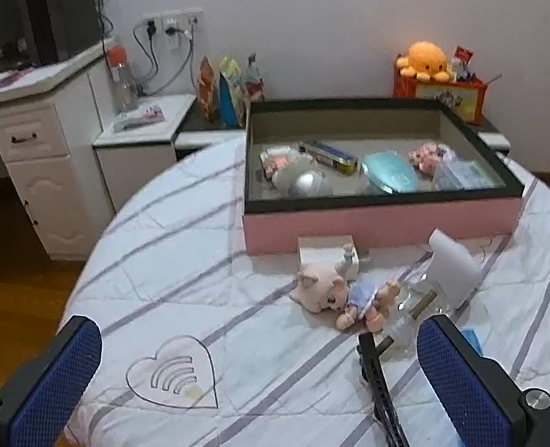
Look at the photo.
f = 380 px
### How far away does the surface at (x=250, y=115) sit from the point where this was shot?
48.0 centimetres

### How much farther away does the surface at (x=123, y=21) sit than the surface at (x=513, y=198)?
95.1 centimetres

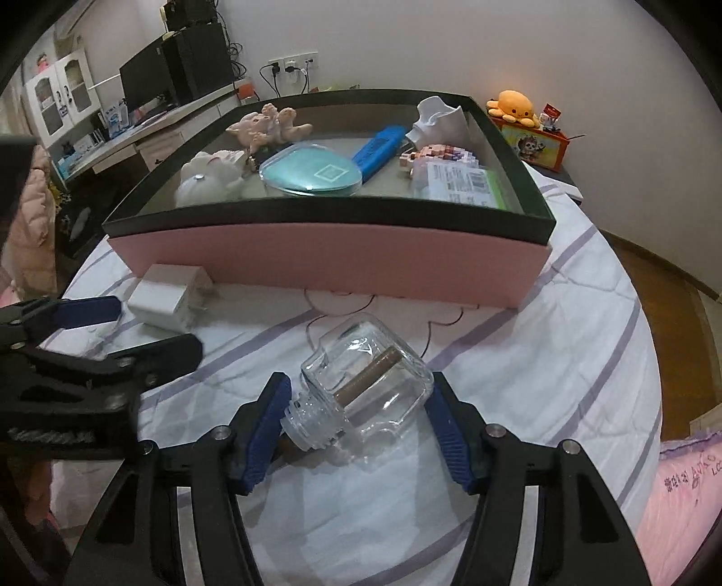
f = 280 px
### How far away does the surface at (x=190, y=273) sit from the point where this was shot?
14.5 centimetres

